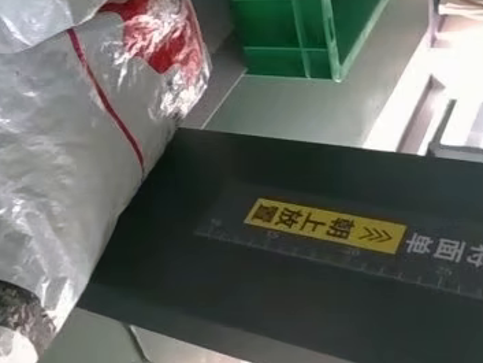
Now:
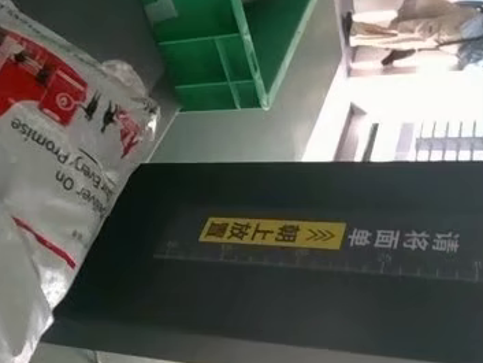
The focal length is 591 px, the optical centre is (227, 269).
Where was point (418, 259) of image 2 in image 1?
[481, 278]
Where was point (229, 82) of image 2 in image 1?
[301, 49]
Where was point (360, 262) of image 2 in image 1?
[416, 272]
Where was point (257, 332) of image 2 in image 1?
[293, 333]
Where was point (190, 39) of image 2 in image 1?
out of view
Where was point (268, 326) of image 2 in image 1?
[305, 329]
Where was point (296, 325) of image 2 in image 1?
[335, 332]
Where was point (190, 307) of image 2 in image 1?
[226, 295]
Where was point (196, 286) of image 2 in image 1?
[234, 273]
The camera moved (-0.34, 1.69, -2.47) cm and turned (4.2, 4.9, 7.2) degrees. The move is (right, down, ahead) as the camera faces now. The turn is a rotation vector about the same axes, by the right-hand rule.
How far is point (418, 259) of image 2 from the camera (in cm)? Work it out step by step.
Same point in image 1: (481, 278)
Lens distortion: small
With the camera's turn undone = (481, 278) rotated by (-4.2, -4.9, -7.2) degrees = (425, 292)
Disparity in y = 292 − 259 = 33 px
Pixels from centre = 292 − 269 = 23 px
Depth = (focal length × move down − pixels from centre × move ahead) / disparity = (591 × 1.69 − 23 × (-2.47)) / 33 = (998.79 − (-56.81)) / 33 = 1055.6 / 33 = 32.0 cm
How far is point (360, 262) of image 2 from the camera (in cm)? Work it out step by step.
Same point in image 1: (416, 272)
Lens distortion: small
With the camera's turn undone = (416, 272) rotated by (-4.2, -4.9, -7.2) degrees = (364, 295)
Disparity in y = 295 − 262 = 33 px
Pixels from centre = 295 − 269 = 26 px
Depth = (focal length × move down − pixels from centre × move ahead) / disparity = (591 × 1.69 − 26 × (-2.47)) / 33 = (998.79 − (-64.22)) / 33 = 1063.01 / 33 = 32.2 cm
